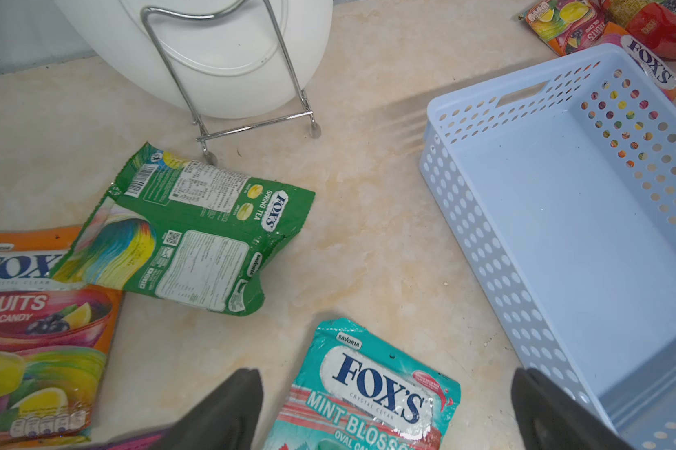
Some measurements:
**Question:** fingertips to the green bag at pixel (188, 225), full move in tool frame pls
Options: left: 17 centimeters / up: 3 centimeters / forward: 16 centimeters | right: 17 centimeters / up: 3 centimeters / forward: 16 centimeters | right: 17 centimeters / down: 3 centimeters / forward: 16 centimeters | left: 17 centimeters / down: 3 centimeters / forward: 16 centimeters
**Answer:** left: 17 centimeters / down: 3 centimeters / forward: 16 centimeters

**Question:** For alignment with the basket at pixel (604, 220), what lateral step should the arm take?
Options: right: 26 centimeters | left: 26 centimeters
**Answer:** right: 26 centimeters

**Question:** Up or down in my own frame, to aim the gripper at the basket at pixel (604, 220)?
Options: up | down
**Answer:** down

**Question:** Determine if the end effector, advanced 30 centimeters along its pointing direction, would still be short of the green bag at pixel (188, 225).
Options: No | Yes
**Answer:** No

